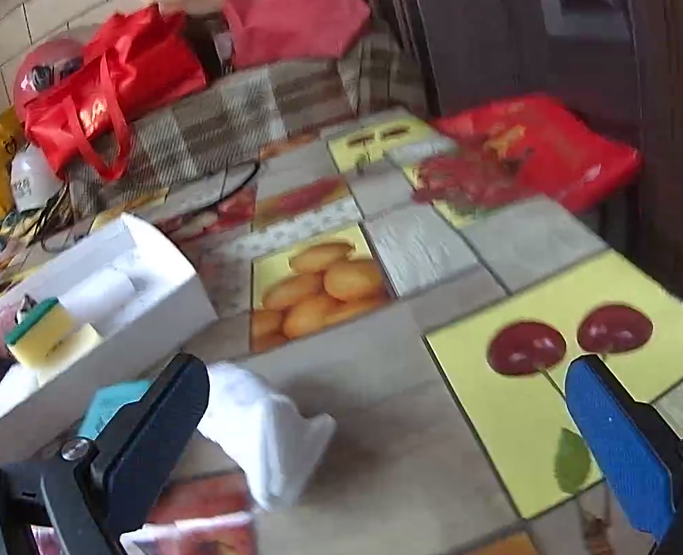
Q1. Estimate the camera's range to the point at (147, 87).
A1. The camera sees the point at (147, 87) at a depth of 0.677 m.

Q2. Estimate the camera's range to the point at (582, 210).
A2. The camera sees the point at (582, 210) at a depth of 0.483 m.

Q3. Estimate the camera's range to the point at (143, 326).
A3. The camera sees the point at (143, 326) at a depth of 0.267 m.

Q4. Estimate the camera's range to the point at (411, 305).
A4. The camera sees the point at (411, 305) at a depth of 0.256 m.

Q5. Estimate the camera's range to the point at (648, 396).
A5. The camera sees the point at (648, 396) at a depth of 0.144 m.

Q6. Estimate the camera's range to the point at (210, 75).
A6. The camera sees the point at (210, 75) at a depth of 0.772 m.

